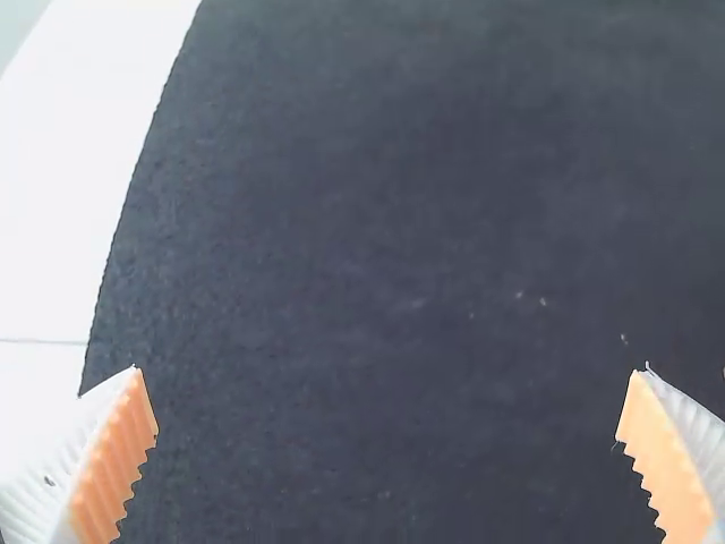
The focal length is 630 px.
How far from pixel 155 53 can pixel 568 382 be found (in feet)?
1.656

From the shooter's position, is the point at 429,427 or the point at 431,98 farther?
the point at 431,98

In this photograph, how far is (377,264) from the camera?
41.5 cm

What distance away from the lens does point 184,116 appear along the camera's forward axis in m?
0.499

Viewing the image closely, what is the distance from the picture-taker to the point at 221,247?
42.1cm

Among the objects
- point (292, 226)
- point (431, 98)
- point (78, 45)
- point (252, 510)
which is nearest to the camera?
point (252, 510)

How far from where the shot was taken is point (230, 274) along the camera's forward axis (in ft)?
1.343

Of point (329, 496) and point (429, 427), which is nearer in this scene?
point (329, 496)

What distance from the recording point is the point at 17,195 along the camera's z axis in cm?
47.1

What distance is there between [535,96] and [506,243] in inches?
6.67

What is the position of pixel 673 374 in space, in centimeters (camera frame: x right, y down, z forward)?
(18.7, 6.0, 37.2)

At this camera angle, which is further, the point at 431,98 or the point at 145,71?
the point at 145,71

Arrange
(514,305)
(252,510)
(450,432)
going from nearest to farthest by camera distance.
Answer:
(252,510), (450,432), (514,305)

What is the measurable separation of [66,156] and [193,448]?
319mm

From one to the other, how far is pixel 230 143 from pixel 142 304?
0.157 metres

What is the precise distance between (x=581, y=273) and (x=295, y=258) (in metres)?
0.196

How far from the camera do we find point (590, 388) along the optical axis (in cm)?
36.8

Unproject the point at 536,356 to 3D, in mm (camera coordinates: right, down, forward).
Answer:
(91, 46, 380)

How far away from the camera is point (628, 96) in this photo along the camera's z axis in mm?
526

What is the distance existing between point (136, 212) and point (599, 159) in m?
0.369

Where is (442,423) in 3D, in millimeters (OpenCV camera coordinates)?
(30, 81, 356)

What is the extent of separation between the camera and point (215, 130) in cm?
48.7

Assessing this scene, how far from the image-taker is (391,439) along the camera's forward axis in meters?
0.350
